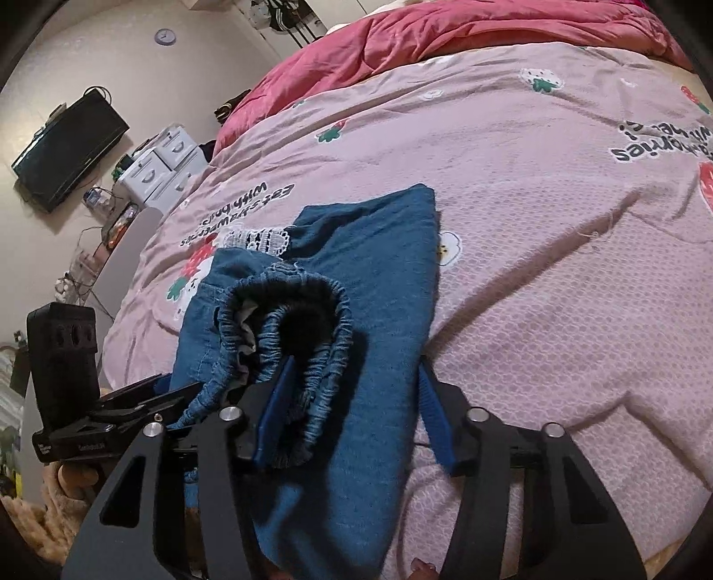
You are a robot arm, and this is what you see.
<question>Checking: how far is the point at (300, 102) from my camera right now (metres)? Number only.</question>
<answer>0.473</answer>
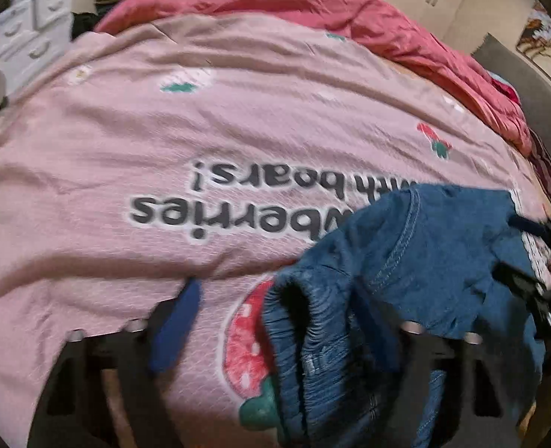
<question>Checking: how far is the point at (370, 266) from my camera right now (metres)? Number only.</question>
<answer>0.122</answer>
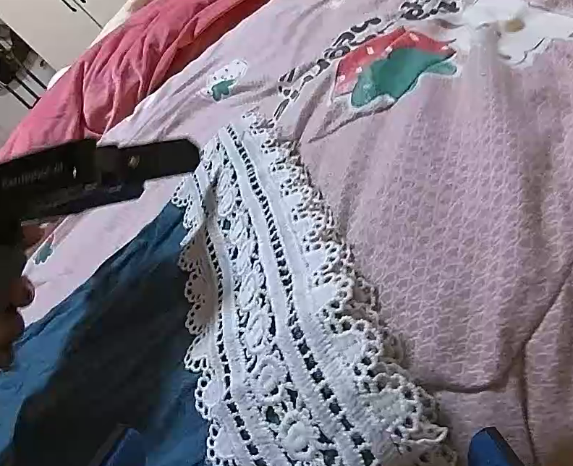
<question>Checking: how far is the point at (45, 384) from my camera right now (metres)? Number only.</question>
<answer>0.228</answer>
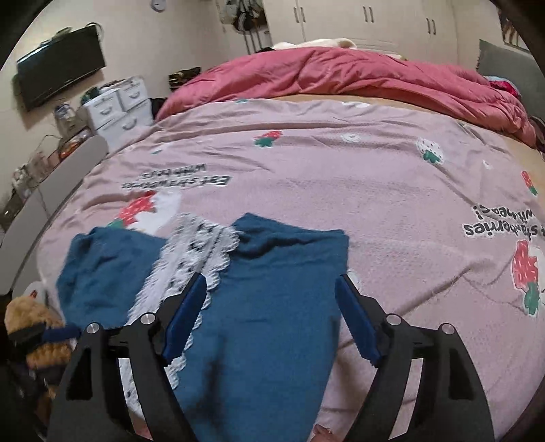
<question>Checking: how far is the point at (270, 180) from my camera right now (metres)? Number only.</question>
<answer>0.290</answer>
